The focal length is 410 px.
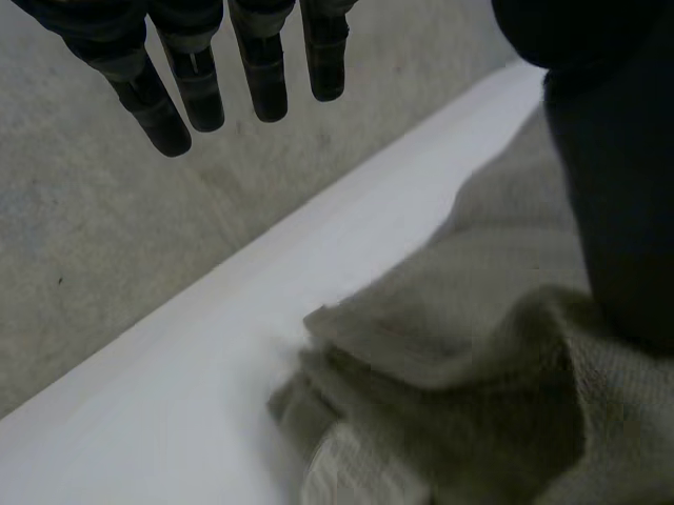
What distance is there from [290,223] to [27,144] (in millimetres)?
329

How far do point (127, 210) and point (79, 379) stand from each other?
21.4 cm

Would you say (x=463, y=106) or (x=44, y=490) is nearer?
(x=44, y=490)

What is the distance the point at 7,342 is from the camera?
0.489m

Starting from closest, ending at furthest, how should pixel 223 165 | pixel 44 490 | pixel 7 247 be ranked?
pixel 44 490 → pixel 7 247 → pixel 223 165

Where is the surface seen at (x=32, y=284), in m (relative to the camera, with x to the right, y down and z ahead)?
(-0.371, 0.035, 0.497)

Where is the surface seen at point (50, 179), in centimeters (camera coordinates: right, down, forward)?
(-35.0, -9.3, 49.8)

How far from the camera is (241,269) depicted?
20.19 inches

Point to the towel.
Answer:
(463,411)

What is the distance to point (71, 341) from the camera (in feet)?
1.704

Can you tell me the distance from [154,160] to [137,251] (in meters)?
0.125

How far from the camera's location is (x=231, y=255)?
1.998 ft

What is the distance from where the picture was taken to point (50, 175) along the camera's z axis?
0.497 m

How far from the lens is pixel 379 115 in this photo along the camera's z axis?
28.31 inches

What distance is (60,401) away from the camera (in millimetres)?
435

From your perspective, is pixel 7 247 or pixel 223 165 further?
pixel 223 165

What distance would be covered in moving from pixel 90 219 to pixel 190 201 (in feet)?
0.411

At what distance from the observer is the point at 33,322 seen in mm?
500
